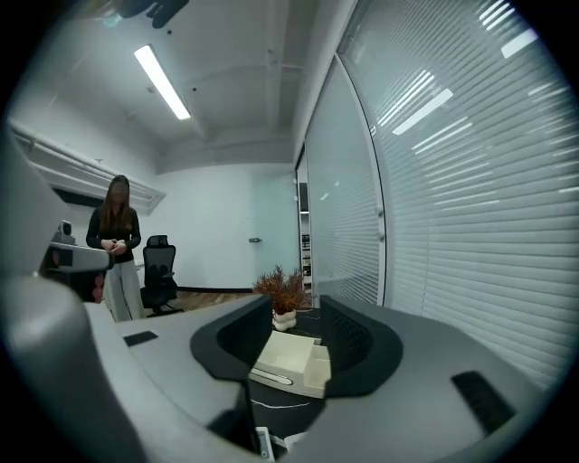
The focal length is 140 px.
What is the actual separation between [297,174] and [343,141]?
1854 millimetres

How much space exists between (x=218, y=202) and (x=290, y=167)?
4.953ft

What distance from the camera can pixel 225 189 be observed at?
92.81 inches

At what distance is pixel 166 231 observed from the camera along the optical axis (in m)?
2.216

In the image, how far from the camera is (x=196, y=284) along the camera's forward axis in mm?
2281

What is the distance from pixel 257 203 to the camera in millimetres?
2412

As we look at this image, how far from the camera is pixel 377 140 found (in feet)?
1.480

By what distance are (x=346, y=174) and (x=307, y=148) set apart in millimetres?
1055

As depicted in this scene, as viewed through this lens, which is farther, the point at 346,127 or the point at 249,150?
the point at 249,150

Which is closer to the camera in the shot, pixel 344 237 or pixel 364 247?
pixel 364 247

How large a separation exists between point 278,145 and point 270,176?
72.8 centimetres

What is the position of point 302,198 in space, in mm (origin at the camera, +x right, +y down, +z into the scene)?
(177, -602, 2515)

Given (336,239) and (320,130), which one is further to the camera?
(320,130)

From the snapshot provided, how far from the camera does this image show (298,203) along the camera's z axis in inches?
97.34

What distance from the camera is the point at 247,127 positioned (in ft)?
8.001

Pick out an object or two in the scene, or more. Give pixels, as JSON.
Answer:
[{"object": "office chair", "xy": [159, 270]}, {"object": "box", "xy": [288, 362]}, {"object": "person", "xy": [117, 243]}]

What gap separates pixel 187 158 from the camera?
228.8cm

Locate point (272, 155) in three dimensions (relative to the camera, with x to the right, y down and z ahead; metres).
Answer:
(-0.398, -1.461, 2.472)
